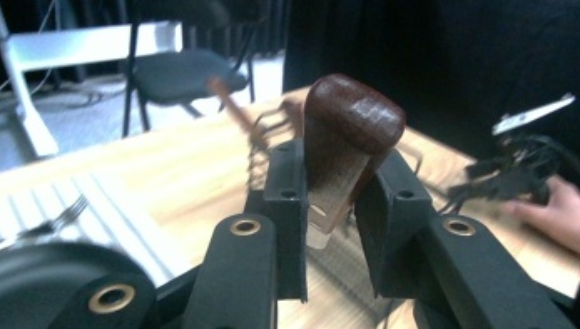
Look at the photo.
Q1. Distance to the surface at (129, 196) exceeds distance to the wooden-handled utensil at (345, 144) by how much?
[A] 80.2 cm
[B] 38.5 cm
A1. B

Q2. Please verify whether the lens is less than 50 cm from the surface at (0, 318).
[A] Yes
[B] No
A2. A

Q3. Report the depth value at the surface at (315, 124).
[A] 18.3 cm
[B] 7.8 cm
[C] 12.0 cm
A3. B

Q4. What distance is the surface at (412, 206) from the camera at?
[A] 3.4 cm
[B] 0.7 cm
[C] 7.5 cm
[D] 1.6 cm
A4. C

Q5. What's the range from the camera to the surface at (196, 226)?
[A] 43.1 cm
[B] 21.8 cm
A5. A

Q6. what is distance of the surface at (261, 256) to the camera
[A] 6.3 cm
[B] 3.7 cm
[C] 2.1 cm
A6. A

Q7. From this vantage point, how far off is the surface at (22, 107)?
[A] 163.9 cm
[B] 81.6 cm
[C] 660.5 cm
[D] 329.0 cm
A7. A

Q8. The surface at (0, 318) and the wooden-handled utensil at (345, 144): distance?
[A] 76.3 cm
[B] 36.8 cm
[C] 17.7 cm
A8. B

